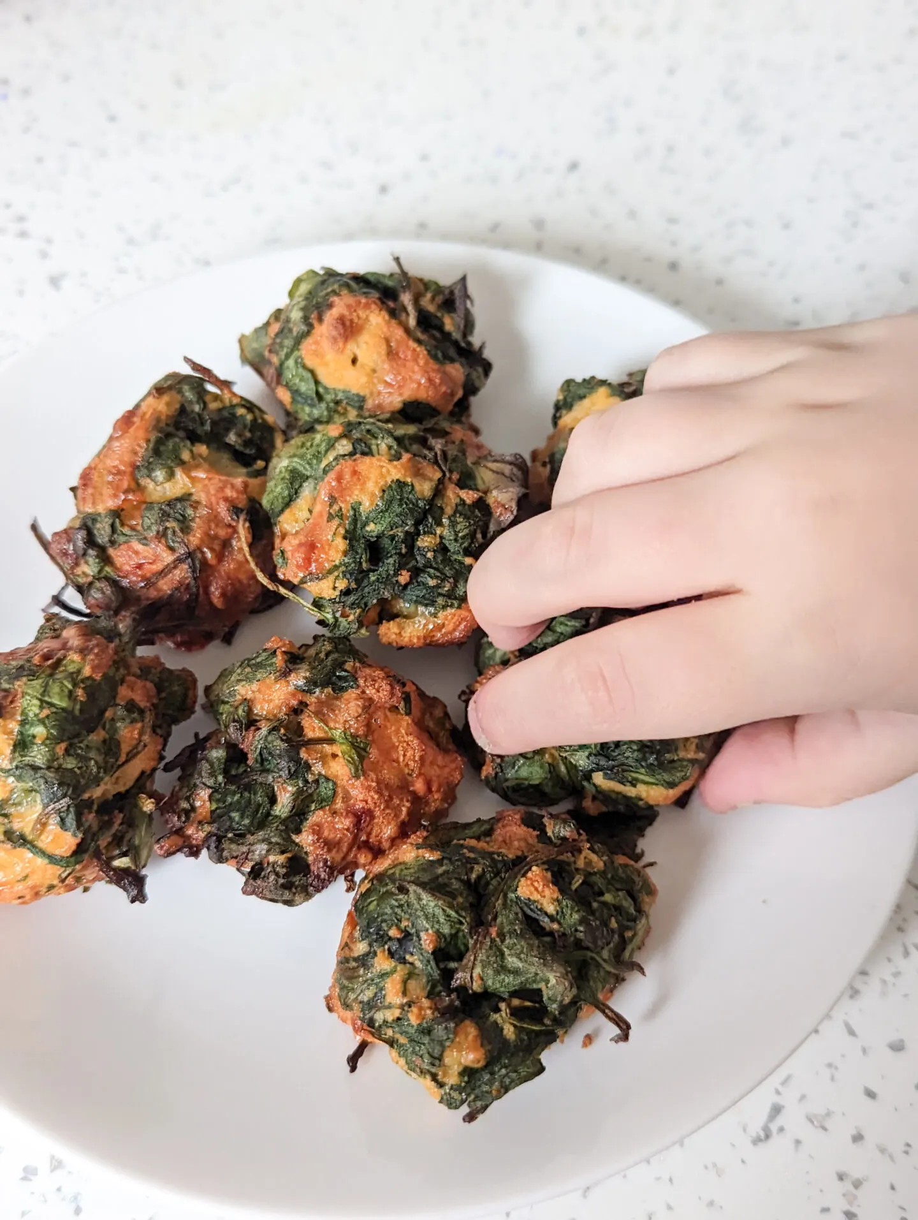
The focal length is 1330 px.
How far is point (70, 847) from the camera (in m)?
0.197
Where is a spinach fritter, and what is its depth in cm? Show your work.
Location: (488, 948)
Endpoints: (359, 1036), (626, 858)
Span in the image = sqrt((626 - 359)**2 + (1036 - 858)**2) = 321 px
Physical span ~ 4.7 cm
Distance from the camera = focal length * physical span / span in the image = 1330 * 4.7 / 321 = 19.5 cm
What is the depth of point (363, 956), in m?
0.197
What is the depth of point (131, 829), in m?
0.208
